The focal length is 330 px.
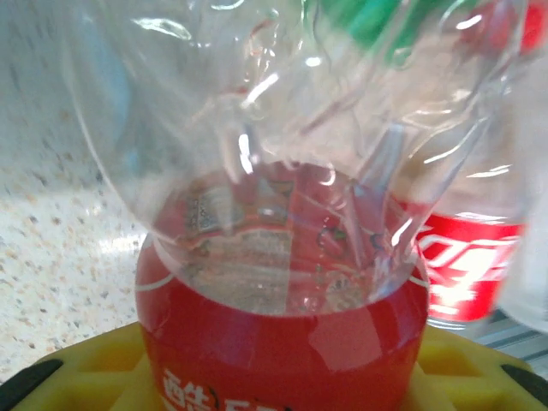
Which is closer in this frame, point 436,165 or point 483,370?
point 483,370

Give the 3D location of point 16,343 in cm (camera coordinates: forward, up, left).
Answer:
(14.7, -6.2, 11.5)

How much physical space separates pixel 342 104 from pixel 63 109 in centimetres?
11.1

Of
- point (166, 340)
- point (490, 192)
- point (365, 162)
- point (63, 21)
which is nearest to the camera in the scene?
point (166, 340)

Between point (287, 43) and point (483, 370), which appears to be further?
point (287, 43)

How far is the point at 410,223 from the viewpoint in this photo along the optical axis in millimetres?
141

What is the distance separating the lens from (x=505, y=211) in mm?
134

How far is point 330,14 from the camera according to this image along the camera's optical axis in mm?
131

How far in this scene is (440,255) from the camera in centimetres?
13.5

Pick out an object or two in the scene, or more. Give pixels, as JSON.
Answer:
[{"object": "red-labelled clear bottle", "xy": [282, 343]}]

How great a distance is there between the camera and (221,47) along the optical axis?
0.130 m

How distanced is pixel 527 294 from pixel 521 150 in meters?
0.085

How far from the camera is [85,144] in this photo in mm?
130

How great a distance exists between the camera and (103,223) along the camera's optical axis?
0.142 metres

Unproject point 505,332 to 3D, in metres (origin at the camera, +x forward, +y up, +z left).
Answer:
(0.269, -0.104, -0.189)

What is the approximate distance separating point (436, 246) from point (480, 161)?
0.045 metres

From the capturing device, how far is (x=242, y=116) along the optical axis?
14.0cm

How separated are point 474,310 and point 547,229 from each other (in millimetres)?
66
